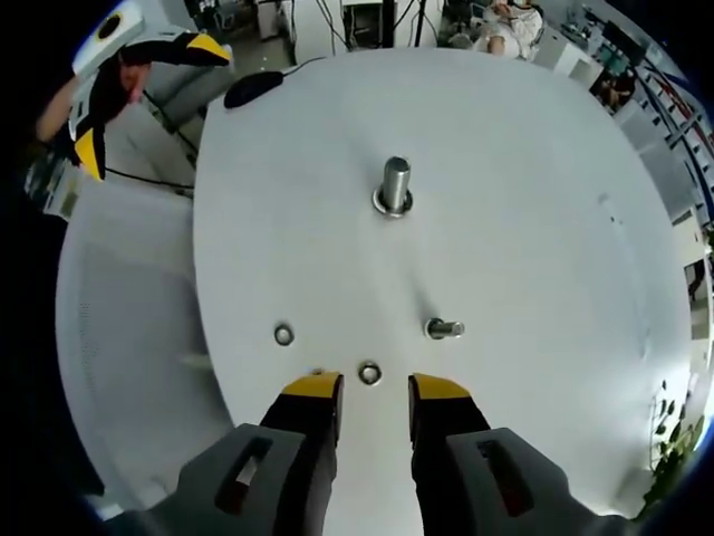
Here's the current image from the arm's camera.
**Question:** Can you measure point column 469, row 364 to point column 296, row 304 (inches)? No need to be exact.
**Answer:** 6 inches

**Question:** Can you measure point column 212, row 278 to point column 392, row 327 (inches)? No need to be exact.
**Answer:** 7 inches

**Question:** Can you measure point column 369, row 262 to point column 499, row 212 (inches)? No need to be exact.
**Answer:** 6 inches

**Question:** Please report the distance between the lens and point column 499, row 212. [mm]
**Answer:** 218 millimetres

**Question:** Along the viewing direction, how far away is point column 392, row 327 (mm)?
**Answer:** 194 millimetres

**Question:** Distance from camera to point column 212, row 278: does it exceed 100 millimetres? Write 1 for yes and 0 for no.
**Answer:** 1

